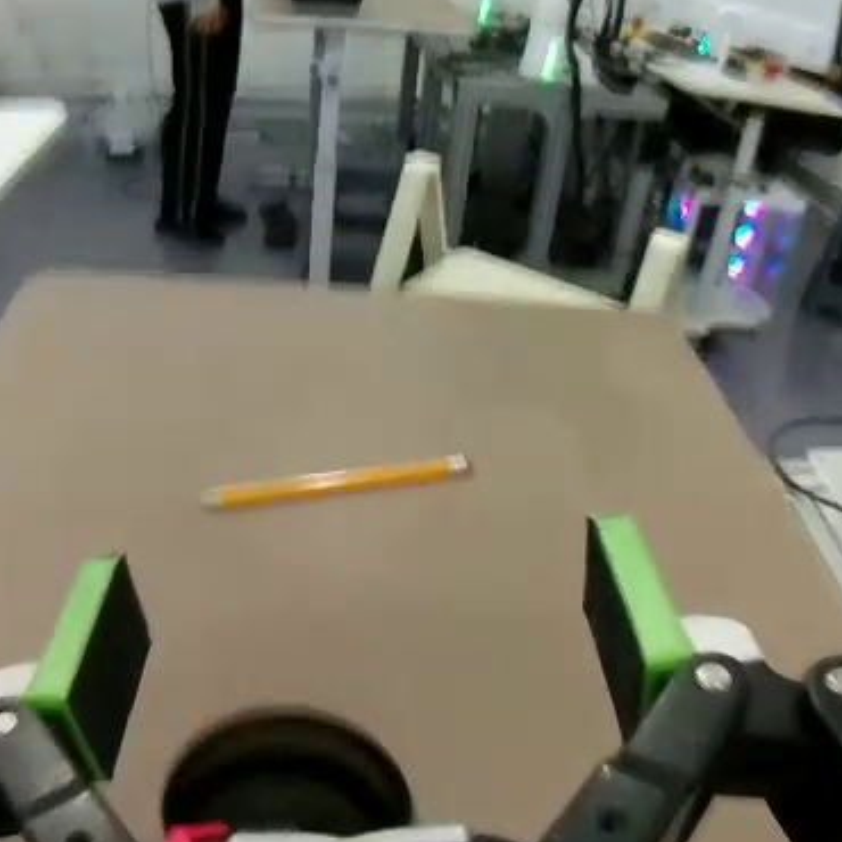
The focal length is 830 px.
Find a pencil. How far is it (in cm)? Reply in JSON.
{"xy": [335, 485], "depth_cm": 51.5}
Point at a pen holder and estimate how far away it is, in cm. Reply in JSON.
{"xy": [287, 774], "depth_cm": 27.1}
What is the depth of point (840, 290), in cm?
265.3
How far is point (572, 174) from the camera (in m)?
2.57
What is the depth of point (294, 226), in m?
2.91
